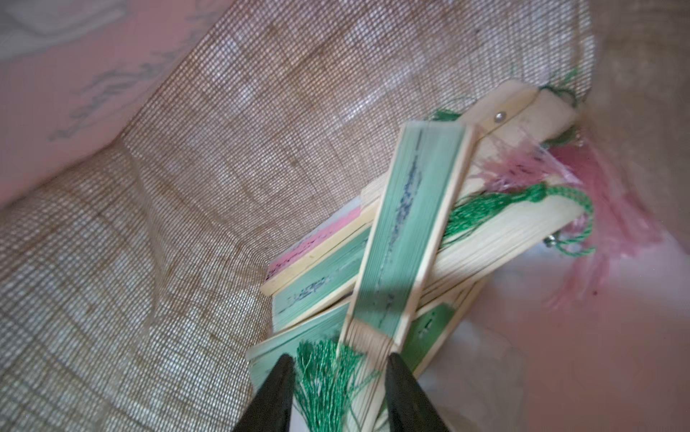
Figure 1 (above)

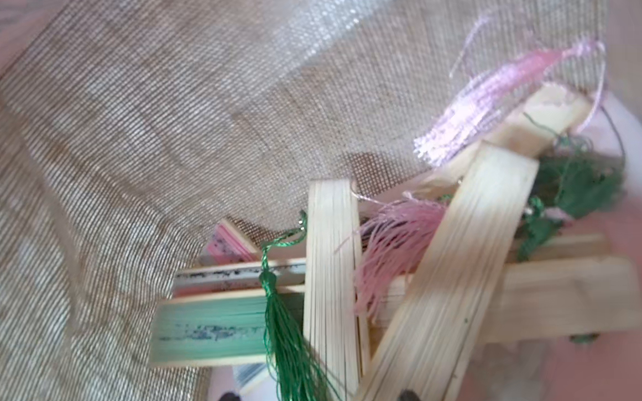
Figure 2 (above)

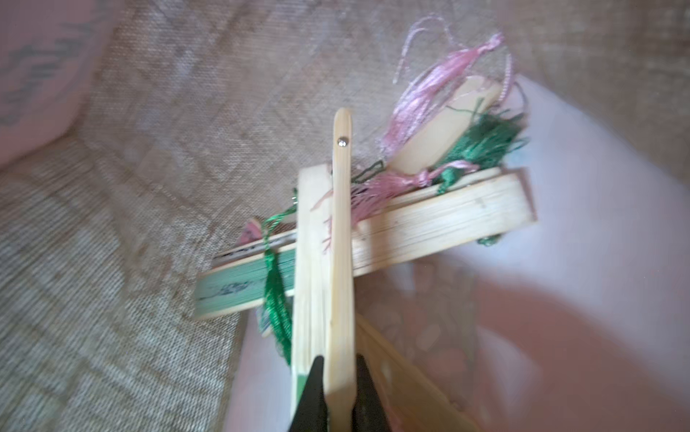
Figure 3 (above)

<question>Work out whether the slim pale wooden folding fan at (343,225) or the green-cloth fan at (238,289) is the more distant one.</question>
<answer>green-cloth fan</answer>
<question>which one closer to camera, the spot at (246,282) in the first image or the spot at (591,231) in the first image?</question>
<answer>spot at (591,231) in the first image</answer>
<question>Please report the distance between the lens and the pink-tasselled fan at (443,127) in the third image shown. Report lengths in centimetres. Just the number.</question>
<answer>16.3</answer>
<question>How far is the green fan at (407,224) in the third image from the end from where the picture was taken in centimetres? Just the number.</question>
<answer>13.1</answer>
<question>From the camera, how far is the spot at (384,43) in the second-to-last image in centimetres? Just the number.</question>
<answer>16.0</answer>
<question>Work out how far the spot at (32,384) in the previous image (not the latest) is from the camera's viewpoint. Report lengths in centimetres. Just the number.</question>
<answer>16.0</answer>
